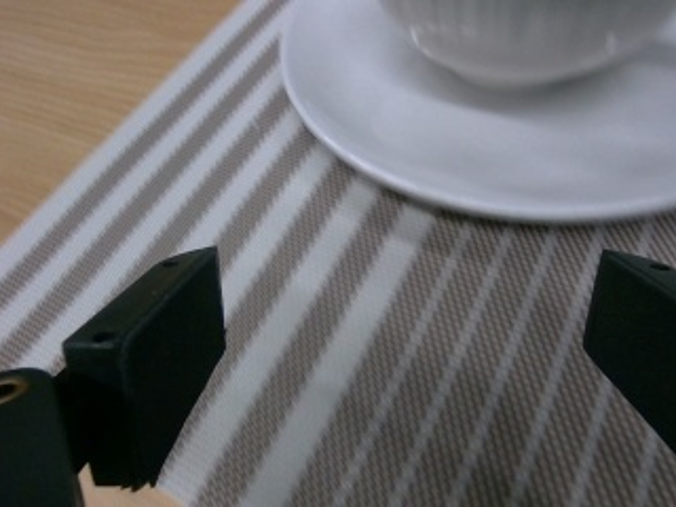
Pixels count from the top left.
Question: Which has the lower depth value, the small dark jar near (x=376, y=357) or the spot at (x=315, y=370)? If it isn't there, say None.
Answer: None

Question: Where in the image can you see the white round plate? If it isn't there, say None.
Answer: (x=546, y=159)

